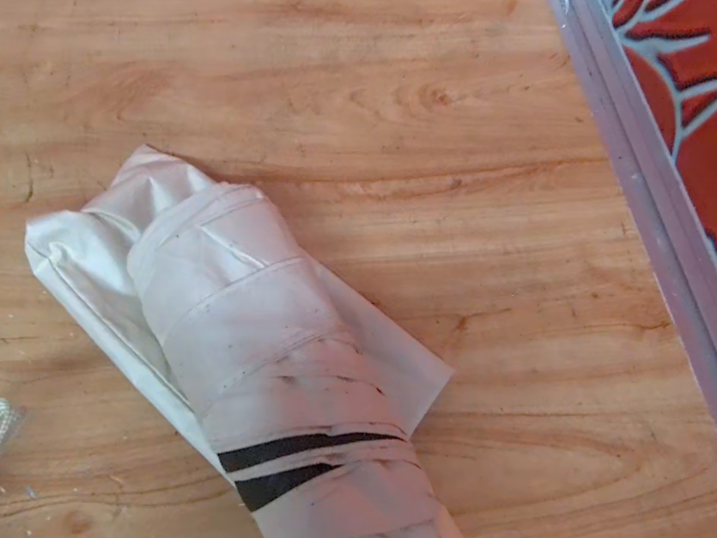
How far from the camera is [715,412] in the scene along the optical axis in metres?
0.274

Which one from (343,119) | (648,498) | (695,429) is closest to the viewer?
(648,498)

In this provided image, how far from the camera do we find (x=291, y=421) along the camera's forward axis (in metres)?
0.181

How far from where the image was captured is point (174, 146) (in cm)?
27.8

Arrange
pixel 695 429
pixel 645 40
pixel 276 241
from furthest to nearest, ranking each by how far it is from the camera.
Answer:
1. pixel 645 40
2. pixel 695 429
3. pixel 276 241

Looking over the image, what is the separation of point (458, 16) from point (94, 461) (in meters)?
0.299

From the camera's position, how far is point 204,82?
11.81 inches

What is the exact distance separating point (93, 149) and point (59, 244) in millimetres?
67

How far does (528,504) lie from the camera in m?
0.226

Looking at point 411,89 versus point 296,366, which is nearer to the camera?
point 296,366

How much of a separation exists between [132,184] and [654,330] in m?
0.247

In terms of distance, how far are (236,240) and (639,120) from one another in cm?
28.9

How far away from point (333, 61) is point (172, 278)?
171 millimetres

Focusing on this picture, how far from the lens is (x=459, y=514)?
0.219m

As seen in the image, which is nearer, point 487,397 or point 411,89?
point 487,397

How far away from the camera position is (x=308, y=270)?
214mm

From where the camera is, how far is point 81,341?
22.4cm

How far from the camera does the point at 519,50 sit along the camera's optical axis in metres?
0.353

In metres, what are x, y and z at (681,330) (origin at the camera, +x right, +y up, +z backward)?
(0.158, -0.030, -0.296)

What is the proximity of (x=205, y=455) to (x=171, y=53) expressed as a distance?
20.0 centimetres

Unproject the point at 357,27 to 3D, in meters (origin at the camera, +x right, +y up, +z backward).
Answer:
(-0.002, 0.126, -0.338)

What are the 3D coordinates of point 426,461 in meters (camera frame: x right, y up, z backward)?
(0.026, -0.072, -0.227)

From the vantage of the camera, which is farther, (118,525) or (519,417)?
(519,417)
